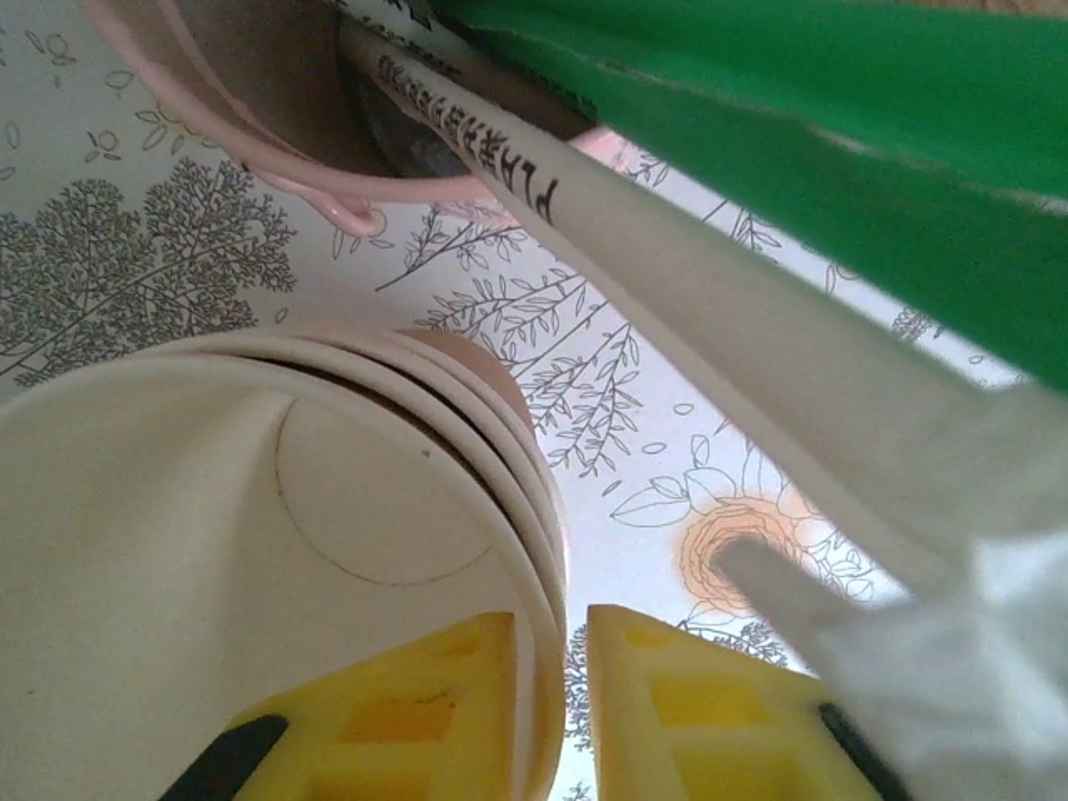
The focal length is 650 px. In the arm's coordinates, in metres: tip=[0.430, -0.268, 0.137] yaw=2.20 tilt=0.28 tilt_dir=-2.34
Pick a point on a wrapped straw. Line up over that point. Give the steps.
Wrapped straw: pixel (668, 251)
Going straight down, the gripper lands at: (552, 639)
Offset right in the image ≈ 0.011 m
Offset up in the image ≈ 0.053 m
Image right, in the arm's axes = (cos(yaw), sin(yaw)) = (cos(2.20), sin(2.20)) = (-0.589, 0.808)
Image up, in the arm's axes = (-sin(yaw), cos(yaw)) = (-0.808, -0.589)
Move = offset right × image right + offset up × image up = 0.011 × (-0.589, 0.808) + 0.053 × (-0.808, -0.589) = (-0.049, -0.022) m
Target = tip + move = (0.430, -0.268) + (-0.049, -0.022) = (0.381, -0.290) m
Length of the move = √((-0.049)² + (-0.022)²) = 0.054 m
Lined up already (within 0.02 m)? 0.054 ≥ 0.02, so no
